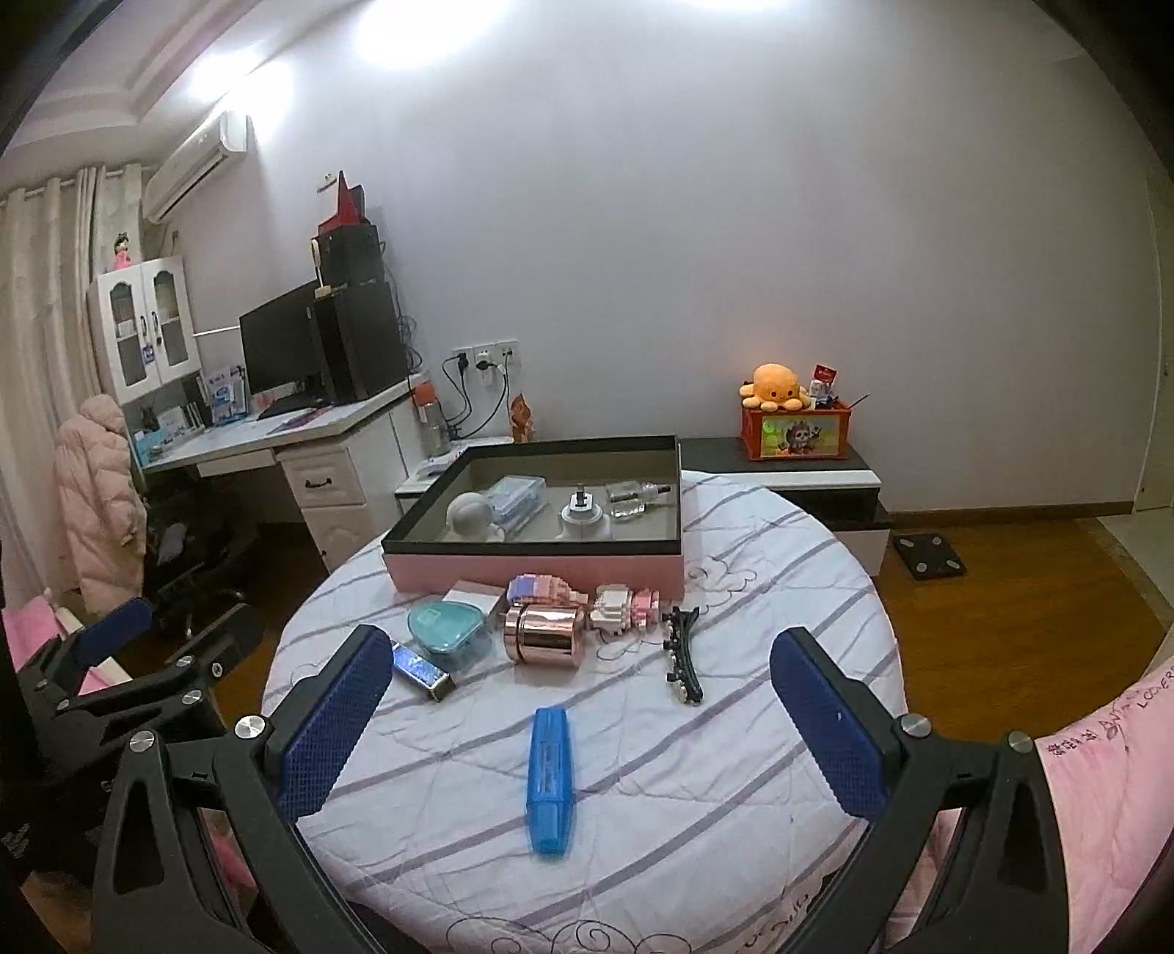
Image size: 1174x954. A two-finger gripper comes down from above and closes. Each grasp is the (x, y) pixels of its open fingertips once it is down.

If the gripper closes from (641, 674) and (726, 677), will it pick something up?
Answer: Yes

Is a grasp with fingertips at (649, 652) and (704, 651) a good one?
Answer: Yes

